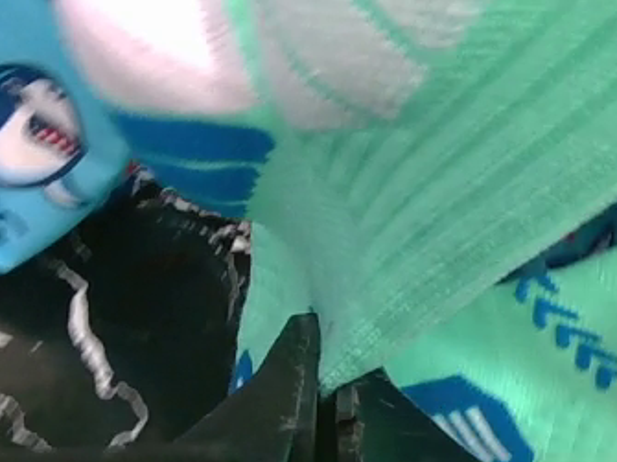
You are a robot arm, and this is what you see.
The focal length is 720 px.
Measure how far the spot at pixel (30,188) and the spot at pixel (218,365) are from each other. Measure in centimetres. Return JSON.
=> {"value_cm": 10.7}
How far is the spot at pixel (135,234) located from the spot at pixel (96,277) in centimetres? Return JSON.
=> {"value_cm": 2.7}
Distance to the spot at pixel (59,273) exceeds distance to the spot at pixel (59,63) by how much in centimetres? Return JSON.
=> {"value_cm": 9.5}
What is the distance between the camera and the spot at pixel (96,277) in centimetres? Return JSON.
=> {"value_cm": 31.6}
So how far is the spot at pixel (46,319) from the spot at pixel (59,63) in centimetres? Return JSON.
=> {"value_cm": 12.5}
What distance separates the spot at pixel (135,234) from the camera in centimetres? Return JSON.
=> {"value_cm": 33.1}
From where this photo was taken, how far away is the spot at pixel (218,365) in centimetres? Return JSON.
=> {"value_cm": 30.8}
Check: the spot at pixel (30,188) nearer than 63 cm to camera? Return JSON.
=> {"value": true}
